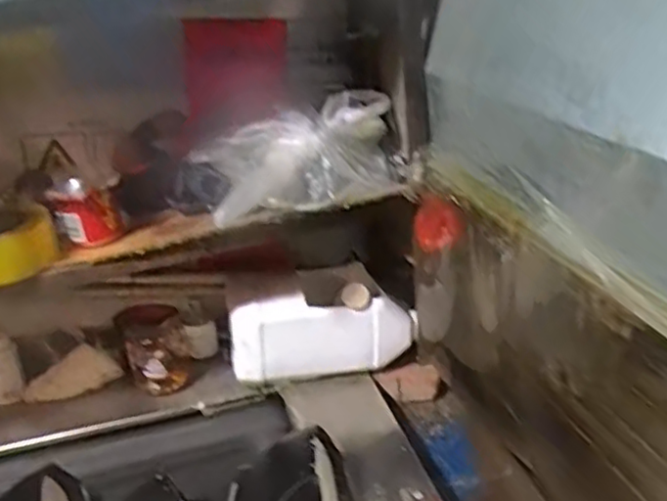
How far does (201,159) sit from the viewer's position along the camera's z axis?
912mm

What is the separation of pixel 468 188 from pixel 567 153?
20.0cm

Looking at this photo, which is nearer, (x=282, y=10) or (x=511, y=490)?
(x=511, y=490)

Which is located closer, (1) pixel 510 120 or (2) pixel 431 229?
(1) pixel 510 120

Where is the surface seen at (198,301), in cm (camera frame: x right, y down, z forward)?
(-21.5, 8.1, 107.4)

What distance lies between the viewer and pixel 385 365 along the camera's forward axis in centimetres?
101.3

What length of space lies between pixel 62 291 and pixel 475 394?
63.3 cm

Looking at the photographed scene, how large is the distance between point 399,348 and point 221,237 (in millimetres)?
321

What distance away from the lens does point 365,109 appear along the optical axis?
37.74 inches

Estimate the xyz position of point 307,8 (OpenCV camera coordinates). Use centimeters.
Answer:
(-3.9, -36.9, 103.2)

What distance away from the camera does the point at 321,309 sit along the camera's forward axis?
976 millimetres

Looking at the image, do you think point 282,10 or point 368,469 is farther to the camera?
point 282,10

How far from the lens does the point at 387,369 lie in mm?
1017

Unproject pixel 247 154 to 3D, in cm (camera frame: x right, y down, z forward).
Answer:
(-11.4, -12.8, 90.1)

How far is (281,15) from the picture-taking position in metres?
1.058

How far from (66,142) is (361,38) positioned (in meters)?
0.469

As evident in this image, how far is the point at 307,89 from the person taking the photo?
113.8 cm

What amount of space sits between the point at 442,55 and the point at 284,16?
336 mm

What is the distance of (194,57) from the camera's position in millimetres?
1002

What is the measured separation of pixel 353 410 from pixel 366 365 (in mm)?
67

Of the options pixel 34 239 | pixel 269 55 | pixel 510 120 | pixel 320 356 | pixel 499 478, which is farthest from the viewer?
pixel 269 55

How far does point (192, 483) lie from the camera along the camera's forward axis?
0.851 meters

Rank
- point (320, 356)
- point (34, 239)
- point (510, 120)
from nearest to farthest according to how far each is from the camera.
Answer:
point (510, 120), point (34, 239), point (320, 356)
